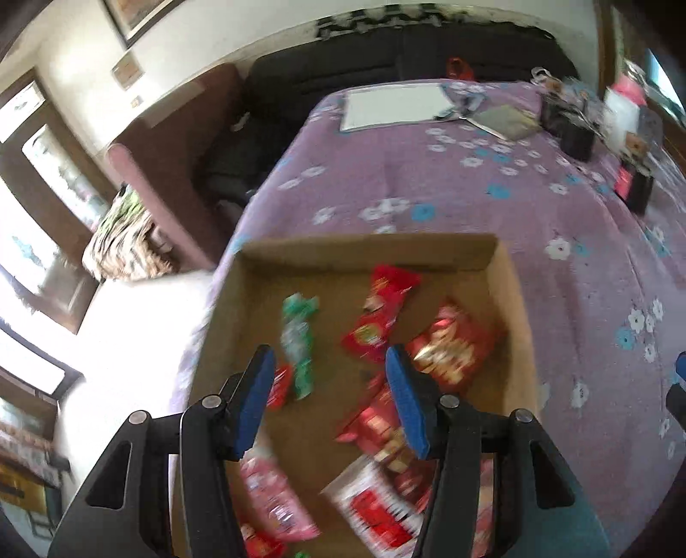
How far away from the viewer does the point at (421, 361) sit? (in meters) That's 0.141 meters.
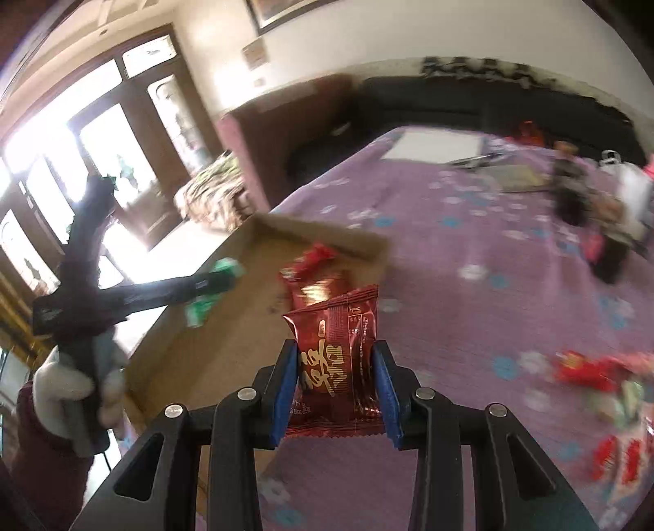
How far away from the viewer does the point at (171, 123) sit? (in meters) That's 2.088 meters.
